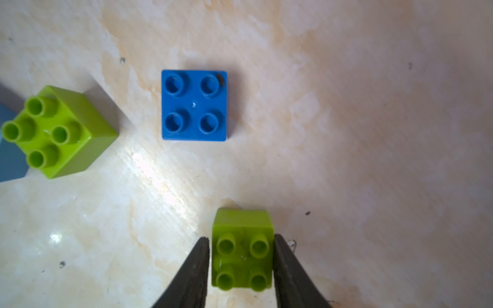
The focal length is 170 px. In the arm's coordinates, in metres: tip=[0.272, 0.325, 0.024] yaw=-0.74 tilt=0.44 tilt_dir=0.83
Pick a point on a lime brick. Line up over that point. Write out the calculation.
Lime brick: pixel (243, 263)
Going straight down, the gripper lands at: (241, 246)
Gap right in the picture ≈ 0.001 m
Gap up in the picture ≈ -0.002 m
Picture right, in the arm's axes = (cos(yaw), sin(yaw)) = (cos(-0.74), sin(-0.74)) = (0.738, -0.674)
Picture up, in the arm's axes = (-sin(yaw), cos(yaw)) = (0.674, 0.738)
Move = gap right · picture right + gap up · picture up = 0.001 · (0.738, -0.674) + (-0.002) · (0.674, 0.738) = (-0.001, -0.002) m
New position = tip + move = (0.272, 0.325) + (-0.001, -0.002) = (0.271, 0.323) m
Length of the move = √((-0.001)² + (-0.002)²) = 0.002 m
Lined up to begin with (within 0.02 m)? 0.002 < 0.02, so yes
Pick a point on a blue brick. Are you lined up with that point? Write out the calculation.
Blue brick: pixel (193, 104)
Going straight down, the gripper lands at: (241, 246)
Gap right in the picture ≈ -0.024 m
Gap up in the picture ≈ 0.070 m
Picture right, in the arm's axes = (cos(yaw), sin(yaw)) = (cos(-0.74), sin(-0.74)) = (0.738, -0.674)
Picture up, in the arm's axes = (-sin(yaw), cos(yaw)) = (0.674, 0.738)
Move = gap right · picture right + gap up · picture up = -0.024 · (0.738, -0.674) + 0.070 · (0.674, 0.738) = (0.029, 0.068) m
New position = tip + move = (0.272, 0.325) + (0.029, 0.068) = (0.301, 0.393) m
Length of the move = √(0.029² + 0.068²) = 0.074 m
Lined up (within 0.02 m)? 0.074 ≥ 0.02, so no
